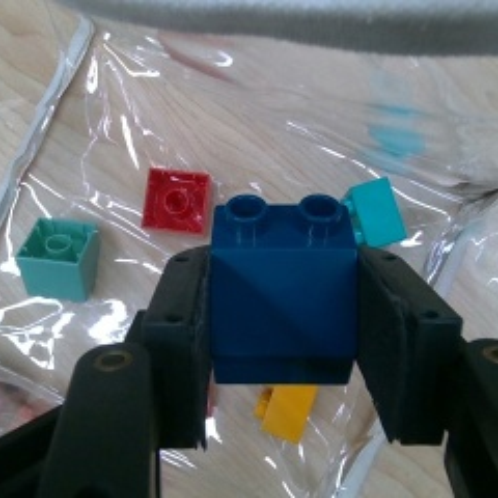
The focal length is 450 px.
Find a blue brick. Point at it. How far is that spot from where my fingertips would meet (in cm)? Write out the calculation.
Where the fingertips would meet: at (279, 283), depth ≈ 11.2 cm
Blue brick: at (283, 285), depth ≈ 9.8 cm
Ahead = object depth − fingertip depth = 9.8 − 11.2 = -1.4 cm
Right of the fingertips ≈ 0.0 cm
Down from the fingertips ≈ -0.1 cm
Total distance = √(ahead² + right² + down²) = √((-1.4)² + 0.0² + (-0.1)²) = 1.4 cm
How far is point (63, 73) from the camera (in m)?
0.25
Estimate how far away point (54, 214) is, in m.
0.25
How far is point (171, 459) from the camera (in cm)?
24.4
